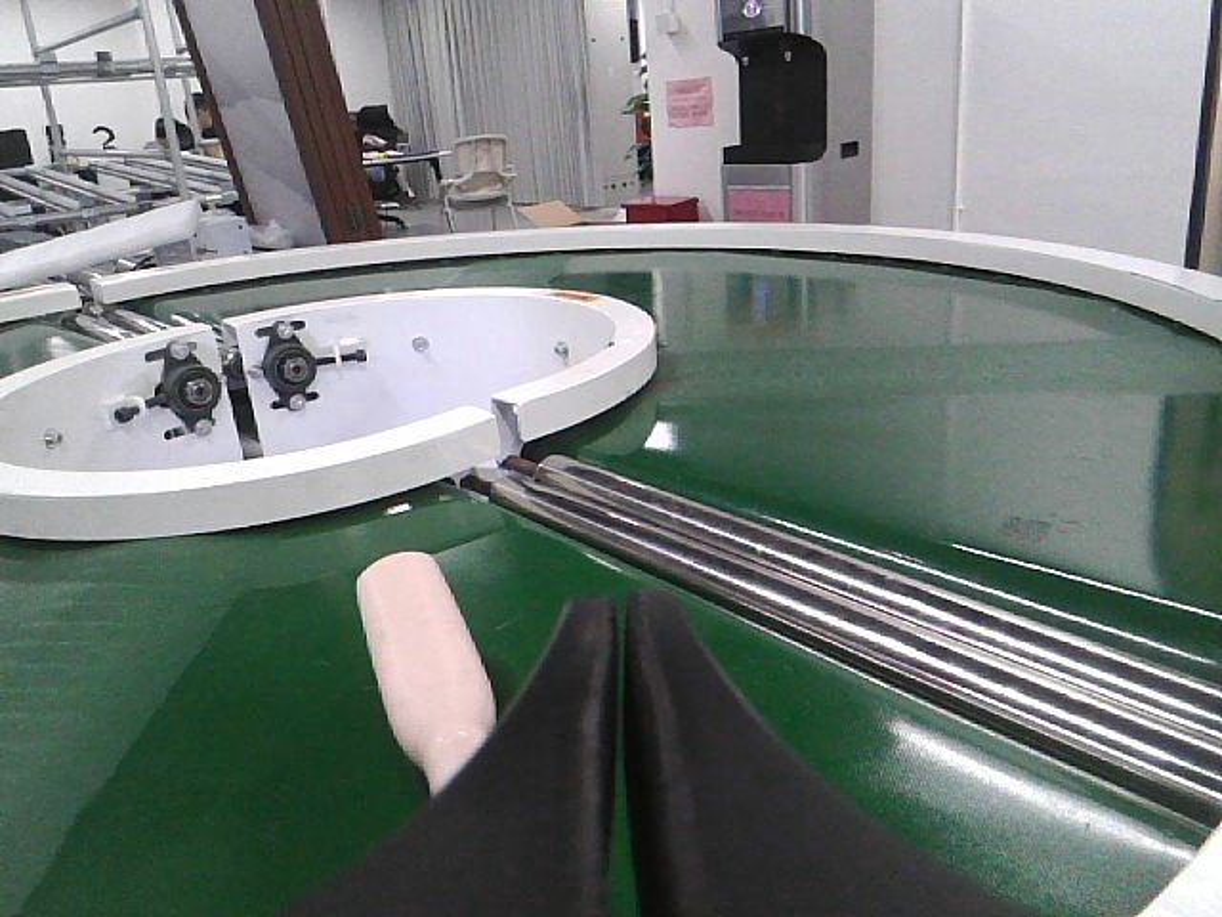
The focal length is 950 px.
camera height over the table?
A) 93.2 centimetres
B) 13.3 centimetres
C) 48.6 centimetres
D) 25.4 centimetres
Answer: D
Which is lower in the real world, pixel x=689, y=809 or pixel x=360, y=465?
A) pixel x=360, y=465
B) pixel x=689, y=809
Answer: A
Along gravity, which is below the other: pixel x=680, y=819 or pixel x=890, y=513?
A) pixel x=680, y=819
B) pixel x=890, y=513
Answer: B
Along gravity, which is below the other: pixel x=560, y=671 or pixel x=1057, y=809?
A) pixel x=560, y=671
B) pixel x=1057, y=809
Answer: B
